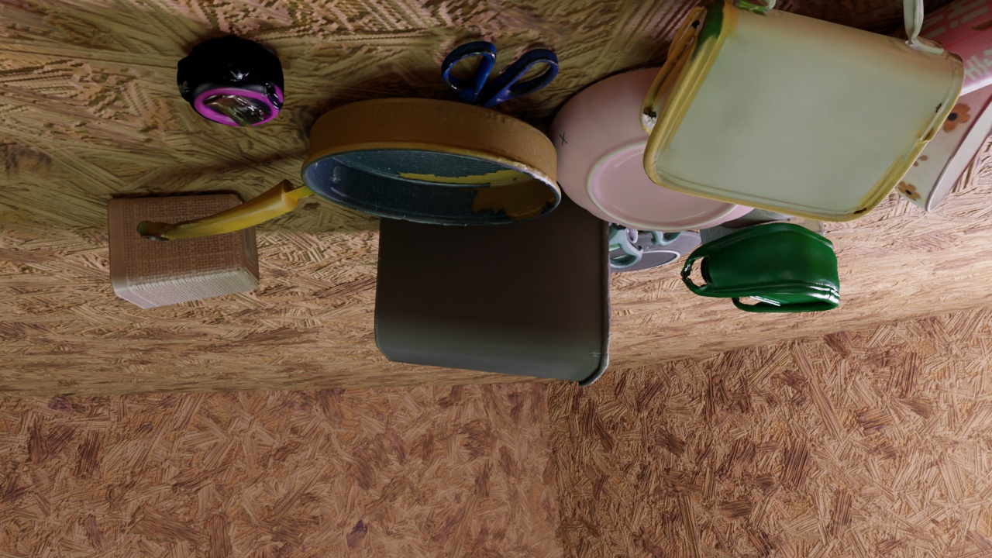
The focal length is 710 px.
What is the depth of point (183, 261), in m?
0.622
